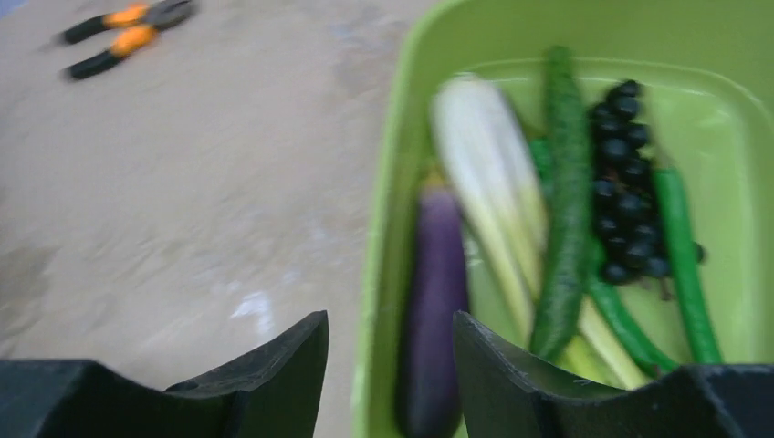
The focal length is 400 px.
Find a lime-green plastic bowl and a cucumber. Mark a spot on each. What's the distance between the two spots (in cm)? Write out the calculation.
Lime-green plastic bowl: pixel (689, 46), depth: about 27.3 cm
Cucumber: pixel (555, 328), depth: about 23.2 cm
Offset in the image plane: about 21.7 cm
Depth offset = 27.3 - 23.2 = 4.1 cm
Total distance = sqrt(offset in the image plane^2 + depth offset^2) = sqrt(21.7^2 + 4.1^2) = 22.1 cm
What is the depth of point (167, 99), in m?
0.372
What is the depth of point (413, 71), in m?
0.257
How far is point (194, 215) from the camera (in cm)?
34.5
